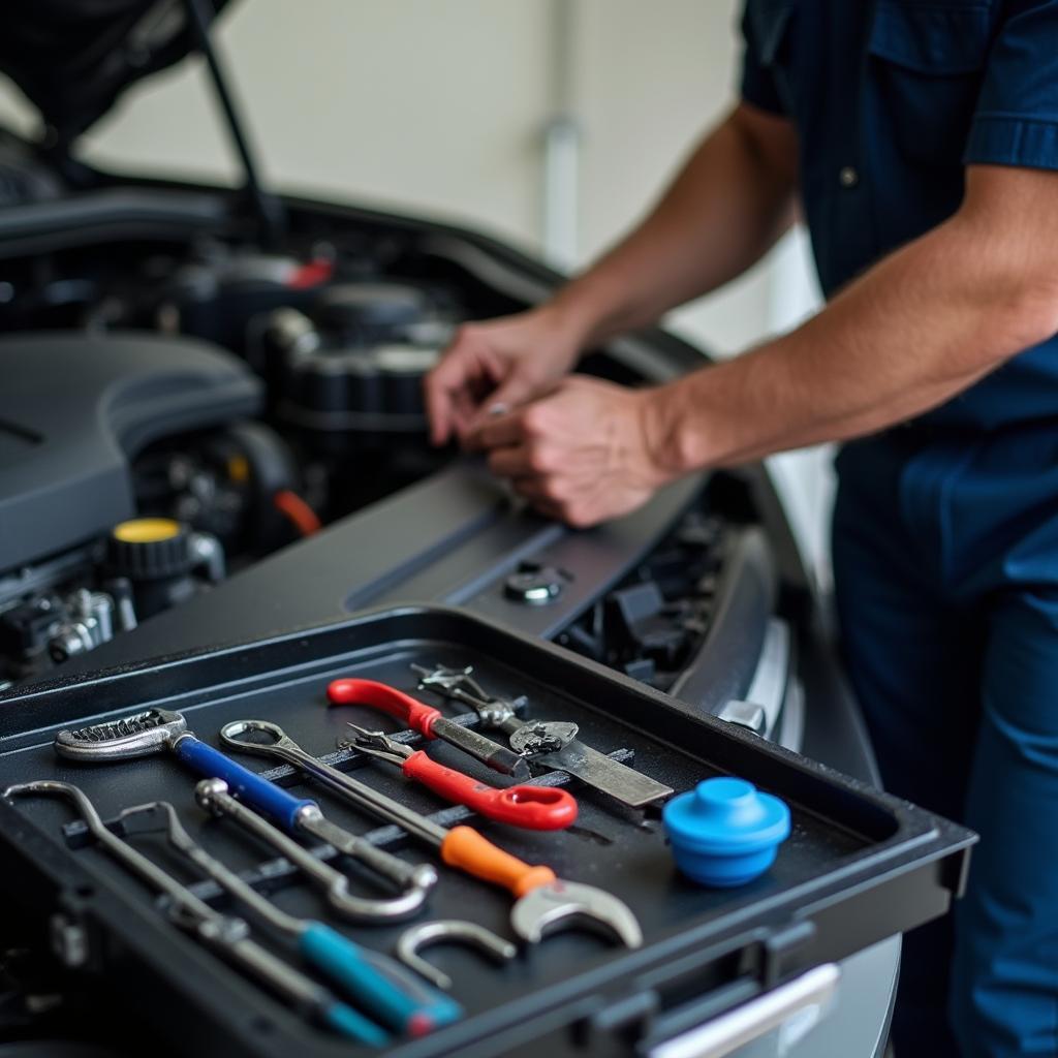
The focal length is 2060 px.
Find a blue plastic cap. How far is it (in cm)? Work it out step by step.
Location: (725, 831)
Endpoints: (668, 836), (789, 826)
Apparent size = sqrt((789 - 668)^2 + (836 - 826)^2) = 121 px
True size ≈ 6.1 cm
Distance = focal length * true size / apparent size = 2060 * 6.1 / 121 = 103.9 cm
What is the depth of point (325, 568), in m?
1.504
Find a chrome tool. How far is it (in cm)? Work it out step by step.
Location: (466, 850)
Endpoints: (221, 737), (641, 942)
Apparent size = sqrt((641 - 221)^2 + (942 - 737)^2) = 467 px
True size ≈ 24.0 cm
Distance = focal length * true size / apparent size = 2060 * 24.0 / 467 = 105.9 cm
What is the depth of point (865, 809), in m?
1.106
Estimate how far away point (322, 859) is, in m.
1.085
